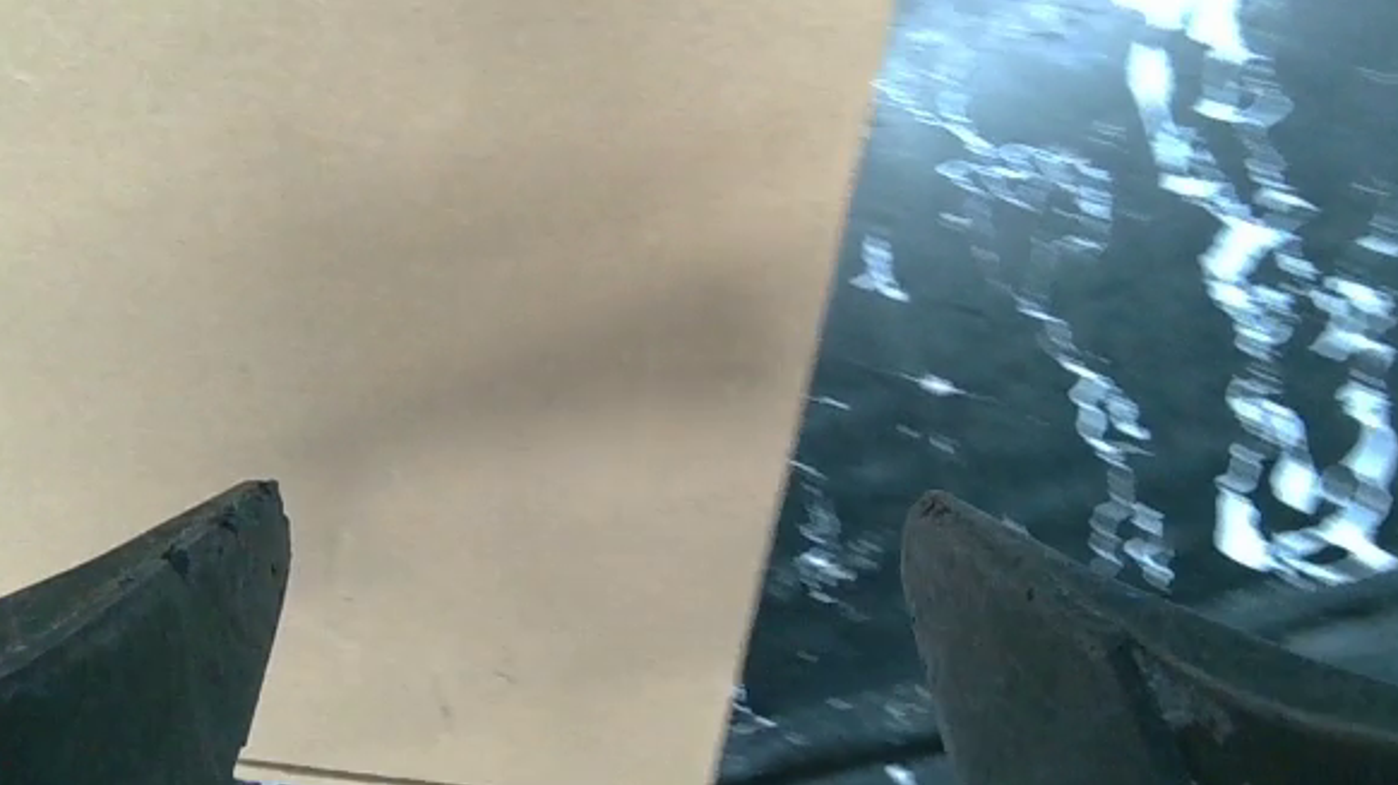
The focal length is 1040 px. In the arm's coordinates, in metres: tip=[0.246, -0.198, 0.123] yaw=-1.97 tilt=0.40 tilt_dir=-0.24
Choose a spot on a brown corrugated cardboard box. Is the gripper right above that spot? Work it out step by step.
Brown corrugated cardboard box: pixel (318, 106)
Spot straight below the gripper: (611, 360)
Gap right in the picture ~ -0.050 m
Gap up in the picture ~ 0.046 m
Picture right, in the arm's axes = (cos(yaw), sin(yaw)) = (cos(-1.97), sin(-1.97)) = (-0.389, -0.921)
Picture up, in the arm's axes = (-sin(yaw), cos(yaw)) = (0.921, -0.389)
Move = gap right * picture right + gap up * picture up = -0.050 * (-0.389, -0.921) + 0.046 * (0.921, -0.389) = (0.062, 0.028) m
New position = tip + move = (0.246, -0.198) + (0.062, 0.028) = (0.308, -0.170) m
Distance to move = sqrt(0.062**2 + 0.028**2) = 0.068 m
Lined up (within 0.02 m)? 0.068 >= 0.02, so no
